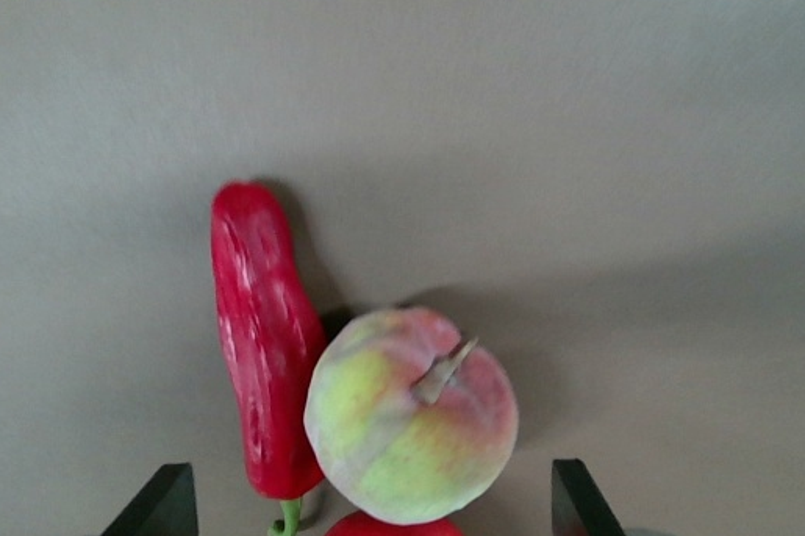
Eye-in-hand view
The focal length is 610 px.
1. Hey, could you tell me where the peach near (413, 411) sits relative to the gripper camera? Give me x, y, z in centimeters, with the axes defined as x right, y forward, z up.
-0.1, 21.1, -5.5
